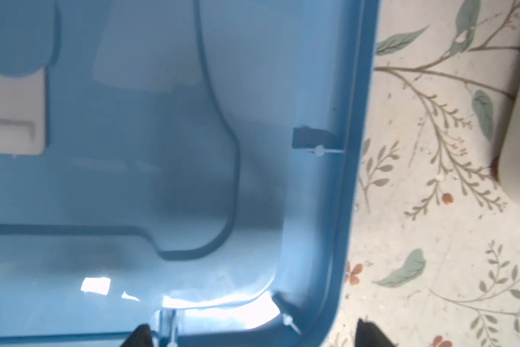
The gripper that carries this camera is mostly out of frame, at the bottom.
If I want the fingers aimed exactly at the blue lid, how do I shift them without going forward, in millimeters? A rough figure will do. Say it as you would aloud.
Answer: left by fifty-four millimetres; up by sixty-eight millimetres
